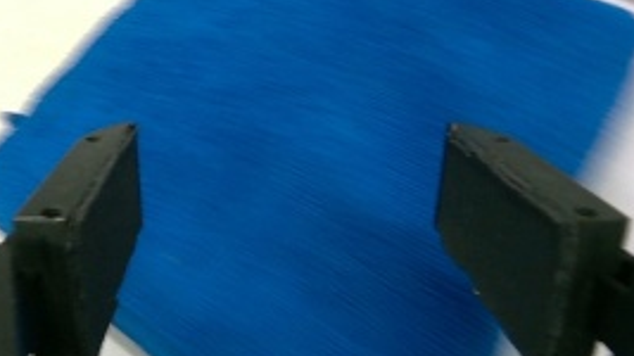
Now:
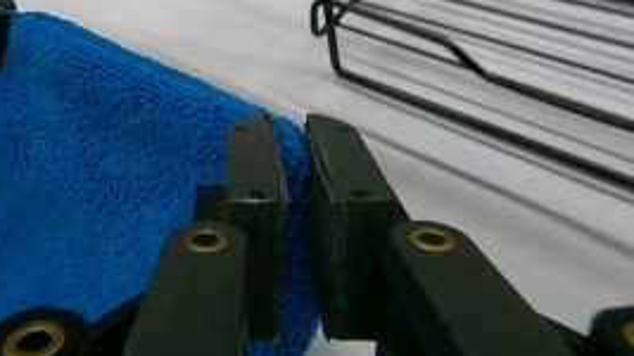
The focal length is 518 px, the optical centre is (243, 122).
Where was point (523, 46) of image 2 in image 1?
out of view
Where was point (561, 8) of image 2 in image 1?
out of view
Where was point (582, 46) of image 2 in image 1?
out of view
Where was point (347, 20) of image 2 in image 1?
out of view
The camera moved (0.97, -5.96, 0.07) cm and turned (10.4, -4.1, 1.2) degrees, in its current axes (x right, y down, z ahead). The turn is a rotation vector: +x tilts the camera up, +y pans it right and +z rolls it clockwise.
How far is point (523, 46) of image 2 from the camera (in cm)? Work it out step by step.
Match in image 1: out of view, so can't triangulate
Estimated depth ≈ 24.3 cm
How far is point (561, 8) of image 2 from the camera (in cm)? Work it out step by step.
Match in image 1: out of view, so can't triangulate
Estimated depth ≈ 25.4 cm
